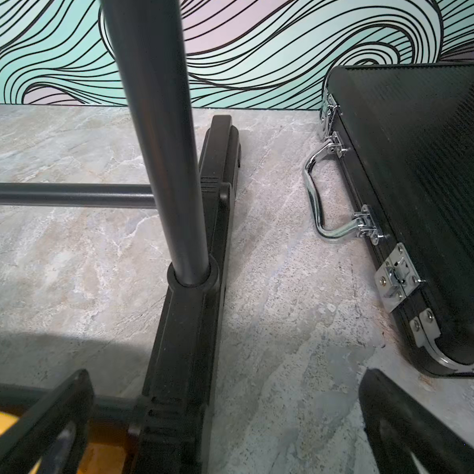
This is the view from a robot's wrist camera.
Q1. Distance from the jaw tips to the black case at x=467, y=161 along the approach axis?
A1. The black case at x=467, y=161: 5.6 in.

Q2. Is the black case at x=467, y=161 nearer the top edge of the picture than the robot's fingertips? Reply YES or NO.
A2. YES.

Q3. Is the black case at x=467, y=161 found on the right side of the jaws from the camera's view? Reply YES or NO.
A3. YES

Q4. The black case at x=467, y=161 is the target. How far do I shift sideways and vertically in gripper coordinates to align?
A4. Move 7.2 in to the right and 1.7 in up.

